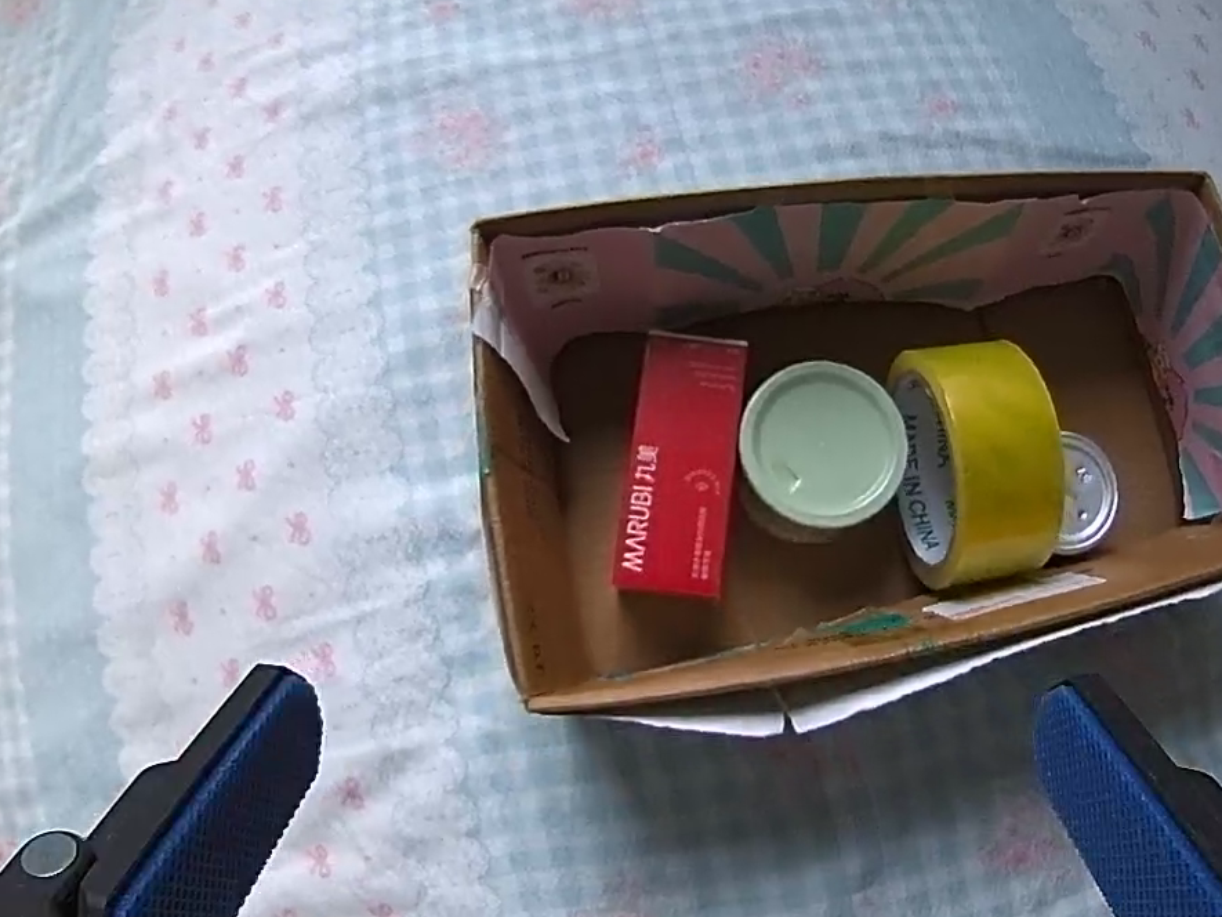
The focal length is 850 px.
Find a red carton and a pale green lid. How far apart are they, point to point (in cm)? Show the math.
Red carton: at (677, 490), depth: about 32.4 cm
Pale green lid: at (822, 428), depth: about 33.7 cm
Difference across the image: about 6.2 cm
Depth difference = 33.7 - 32.4 = 1.3 cm
Straight-line distance = sqrt(difference across the image^2 + depth difference^2) = sqrt(6.2^2 + 1.3^2) = 6.3 cm
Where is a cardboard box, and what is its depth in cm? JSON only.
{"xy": [1221, 503], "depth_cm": 32.9}
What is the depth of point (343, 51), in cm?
43.2
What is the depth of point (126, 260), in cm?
39.6
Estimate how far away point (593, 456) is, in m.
0.365
